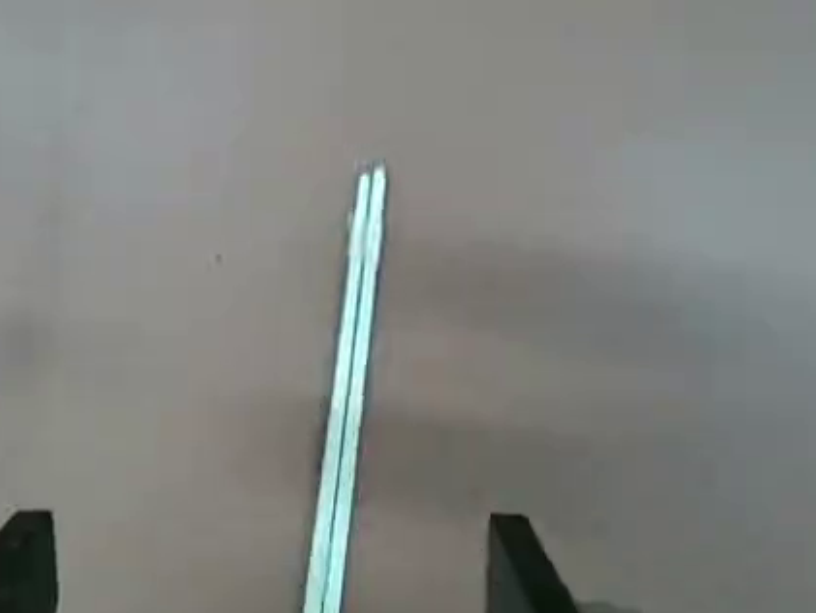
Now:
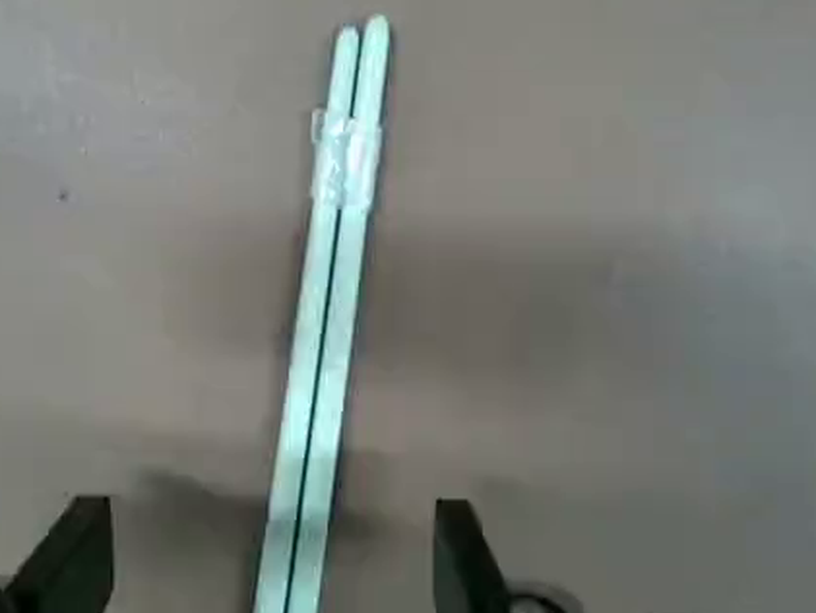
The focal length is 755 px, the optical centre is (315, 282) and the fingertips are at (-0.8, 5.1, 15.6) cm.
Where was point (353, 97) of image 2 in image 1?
[368, 207]
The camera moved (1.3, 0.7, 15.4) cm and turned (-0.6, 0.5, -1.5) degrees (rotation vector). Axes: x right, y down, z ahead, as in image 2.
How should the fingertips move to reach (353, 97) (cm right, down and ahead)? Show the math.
Same point in image 1: (368, 207)
Lens distortion: small
With the camera's turn undone = (368, 207) rotated by (0.6, -0.5, 1.5) degrees = (363, 200)
Shift in y = 200 - 97 = 103 px
Pixels from centre = 200 - 282 = -82 px
Depth = (focal length · move down - pixels from centre · move ahead) / shift = (755 · 0.7 - (-82) · 15.4) / 103 = (528.5 - (-1262.8)) / 103 = 1791.3 / 103 = 17.4 cm
Right of the camera = (x - centre x) · depth / focal length = (353 - 315) · 17.4 / 755 = 0.9 cm
Down from the camera = (y - centre y) · depth / focal length = (97 - 282) · 17.4 / 755 = -4.3 cm
From the fingertips = (right, down, depth) - fingertips = (0.9, -4.3, 17.4) - (-0.8, 5.1, 15.6) = (1.7, -9.4, 1.8) cm
Between the fingers? no
